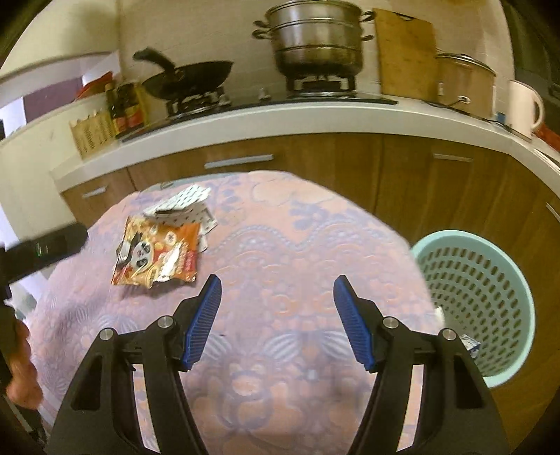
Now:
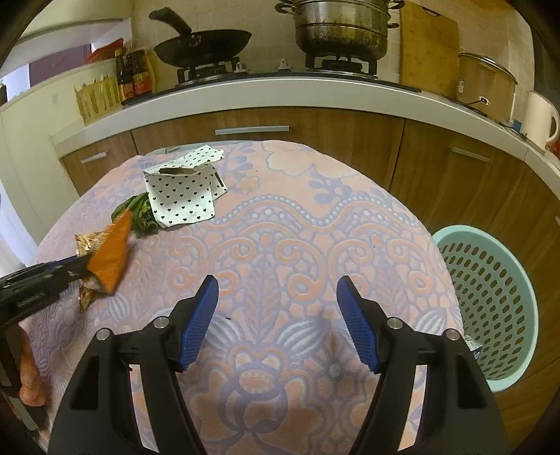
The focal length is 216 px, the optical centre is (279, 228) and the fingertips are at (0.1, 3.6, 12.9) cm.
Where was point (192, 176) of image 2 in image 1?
[185, 214]
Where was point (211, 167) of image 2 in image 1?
[201, 204]
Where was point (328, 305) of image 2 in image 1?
[305, 319]
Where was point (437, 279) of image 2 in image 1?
[410, 289]
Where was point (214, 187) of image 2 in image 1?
[205, 222]
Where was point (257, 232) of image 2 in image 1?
[244, 260]
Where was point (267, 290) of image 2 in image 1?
[253, 309]
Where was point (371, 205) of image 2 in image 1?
[347, 226]
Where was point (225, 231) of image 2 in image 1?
[217, 260]
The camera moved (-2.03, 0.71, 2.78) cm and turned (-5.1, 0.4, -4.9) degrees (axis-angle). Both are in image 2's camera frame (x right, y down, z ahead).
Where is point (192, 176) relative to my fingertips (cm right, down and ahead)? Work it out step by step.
Same point in image 1: (185, 214)
Lens distortion: too large to triangulate
Depth by eye: about 22.4 cm
Right of the camera: about -9.8 cm
Down from the camera: about -5.8 cm
Offset = (right, down, depth) - fingertips = (-9.8, -5.8, 22.4) - (0.1, 3.6, 12.9) = (-9.9, -9.4, 9.5) cm
Is that point where the fingertips would close? no
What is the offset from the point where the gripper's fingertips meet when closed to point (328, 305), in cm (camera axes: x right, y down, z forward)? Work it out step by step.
Same point in image 1: (305, 319)
Lens distortion: small
With the camera's turn undone = (305, 319) rotated by (5.1, -0.4, 4.9) degrees = (296, 299)
Shift in x = 296 - 328 = -32 px
Pixels from centre = 296 - 279 = 17 px
Depth = (focal length * move right - pixels from centre * move ahead) / shift = (216 * (-2.03) - 17 * 2.78) / (-32) = (-438.48 - 47.26) / (-32) = -485.74 / (-32) = 15.2 cm
Right of the camera: about 3.7 cm
Down from the camera: about 5.8 cm
Offset = (right, down, depth) - fingertips = (3.7, 5.8, 15.2) - (0.1, 3.6, 12.9) = (3.6, 2.2, 2.3) cm
Is that point where the fingertips would close? no
